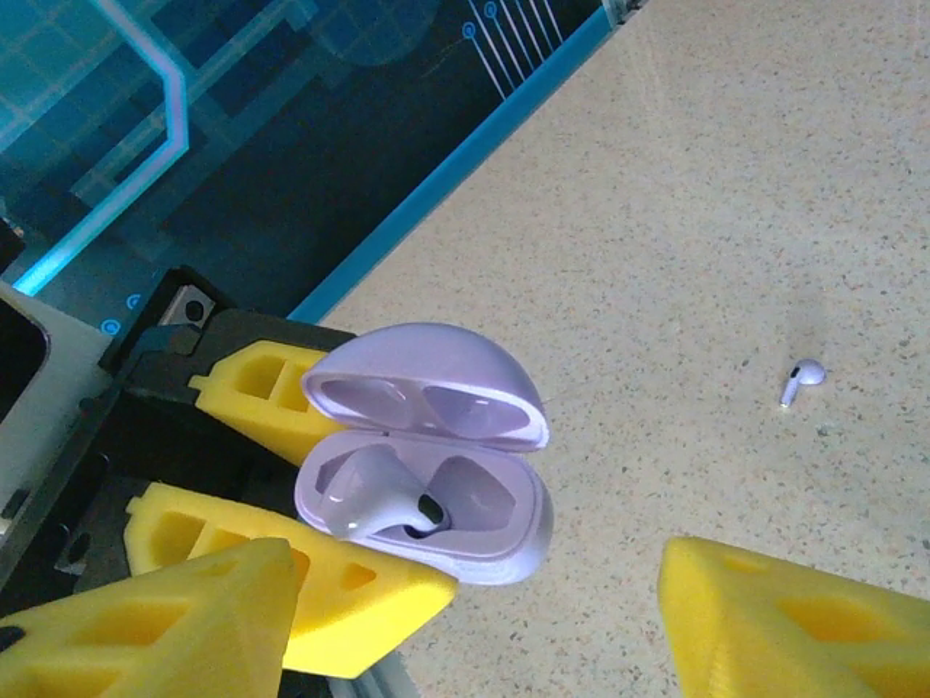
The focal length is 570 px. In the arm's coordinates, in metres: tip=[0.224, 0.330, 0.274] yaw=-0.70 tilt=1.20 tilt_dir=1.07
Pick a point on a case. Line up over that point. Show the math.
Case: pixel (486, 499)
Where the gripper would land: (489, 575)
Gap right in the picture ≈ 0.000 m
Gap up in the picture ≈ 0.014 m
Picture right, in the arm's axes = (cos(yaw), sin(yaw)) = (cos(-0.70), sin(-0.70)) = (0.765, -0.644)
Picture up, in the arm's axes = (-sin(yaw), cos(yaw)) = (0.644, 0.765)
Move = gap right × picture right + gap up × picture up = 0.000 × (0.765, -0.644) + 0.014 × (0.644, 0.765) = (0.009, 0.011) m
New position = tip + move = (0.224, 0.330) + (0.009, 0.011) = (0.233, 0.341) m
Distance to move = √(0.009² + 0.011²) = 0.014 m
Lined up to begin with (within 0.02 m)? 0.014 < 0.02, so yes
